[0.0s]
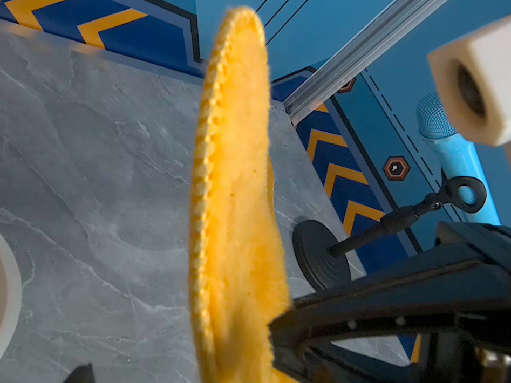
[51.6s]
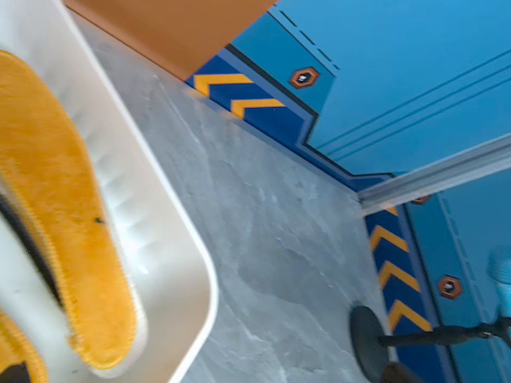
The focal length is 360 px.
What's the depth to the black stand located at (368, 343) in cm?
64.1
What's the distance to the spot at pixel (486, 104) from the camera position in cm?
68.1
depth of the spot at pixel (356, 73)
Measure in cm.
57.4
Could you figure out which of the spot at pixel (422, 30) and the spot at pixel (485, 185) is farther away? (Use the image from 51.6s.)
spot at pixel (485, 185)
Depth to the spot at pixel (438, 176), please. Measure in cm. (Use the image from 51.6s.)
84.8
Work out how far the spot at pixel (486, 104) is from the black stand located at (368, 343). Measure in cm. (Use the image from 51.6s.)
43.5
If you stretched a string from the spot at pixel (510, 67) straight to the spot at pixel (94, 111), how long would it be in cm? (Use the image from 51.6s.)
61.9
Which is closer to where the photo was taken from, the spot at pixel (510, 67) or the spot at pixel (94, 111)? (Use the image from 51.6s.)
spot at pixel (94, 111)
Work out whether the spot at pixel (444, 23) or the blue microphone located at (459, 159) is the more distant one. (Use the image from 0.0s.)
spot at pixel (444, 23)
